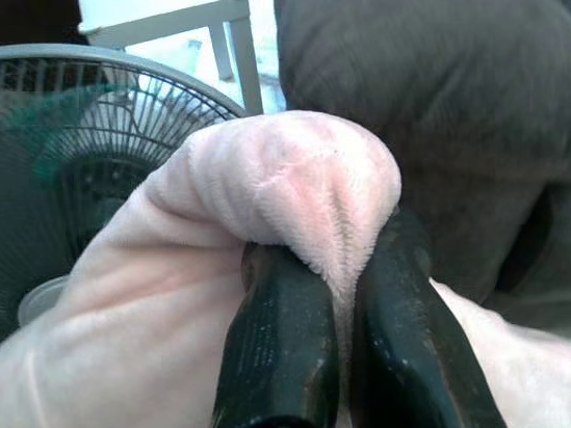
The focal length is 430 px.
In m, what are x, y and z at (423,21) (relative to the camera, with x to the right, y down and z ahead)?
(0.082, -0.114, 0.244)

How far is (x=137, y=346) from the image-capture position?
117mm

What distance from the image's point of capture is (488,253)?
0.42 meters

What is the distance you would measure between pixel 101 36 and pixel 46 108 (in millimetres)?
617

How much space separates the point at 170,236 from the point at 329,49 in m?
0.20

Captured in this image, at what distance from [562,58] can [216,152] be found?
25.8 cm

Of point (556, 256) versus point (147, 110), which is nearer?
point (147, 110)

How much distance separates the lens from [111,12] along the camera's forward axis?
0.81m

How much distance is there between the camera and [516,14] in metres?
0.25

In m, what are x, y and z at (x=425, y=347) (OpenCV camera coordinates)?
(0.019, 0.018, 0.057)

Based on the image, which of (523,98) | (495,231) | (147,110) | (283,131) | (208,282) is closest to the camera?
(283,131)

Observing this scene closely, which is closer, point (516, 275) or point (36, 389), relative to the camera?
point (36, 389)

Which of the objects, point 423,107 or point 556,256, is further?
point 556,256

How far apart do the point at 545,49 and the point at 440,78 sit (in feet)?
0.23

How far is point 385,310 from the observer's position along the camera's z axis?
60 mm

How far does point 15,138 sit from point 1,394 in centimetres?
21.8

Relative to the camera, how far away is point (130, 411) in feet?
0.39

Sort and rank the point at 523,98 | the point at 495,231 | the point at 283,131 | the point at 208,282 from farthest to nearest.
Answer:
the point at 495,231
the point at 523,98
the point at 208,282
the point at 283,131

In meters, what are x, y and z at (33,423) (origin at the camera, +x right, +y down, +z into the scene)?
(-0.071, 0.059, 0.122)

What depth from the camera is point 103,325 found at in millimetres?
119

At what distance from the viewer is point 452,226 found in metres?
0.38

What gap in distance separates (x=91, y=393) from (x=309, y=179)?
94 millimetres

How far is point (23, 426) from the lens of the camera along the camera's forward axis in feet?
0.40
